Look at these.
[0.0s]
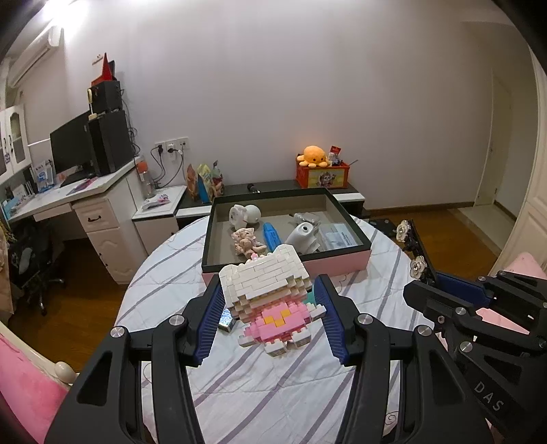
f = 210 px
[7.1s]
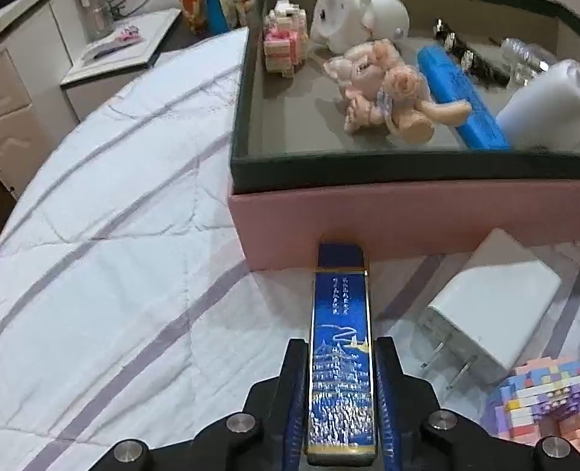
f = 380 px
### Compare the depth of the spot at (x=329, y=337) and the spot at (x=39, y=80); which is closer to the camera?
The spot at (x=329, y=337).

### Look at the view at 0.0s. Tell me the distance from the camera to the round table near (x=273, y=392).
18.9 cm.

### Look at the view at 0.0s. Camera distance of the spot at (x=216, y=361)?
22.5 cm.

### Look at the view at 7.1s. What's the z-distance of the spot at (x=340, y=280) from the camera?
12.5 cm.

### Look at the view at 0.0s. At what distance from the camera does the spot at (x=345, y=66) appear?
108.4 cm.

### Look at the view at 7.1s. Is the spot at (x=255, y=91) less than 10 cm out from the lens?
No.

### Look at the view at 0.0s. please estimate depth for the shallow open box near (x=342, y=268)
33.8 cm.

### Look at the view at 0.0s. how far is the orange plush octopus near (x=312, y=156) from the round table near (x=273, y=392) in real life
124.8 cm.

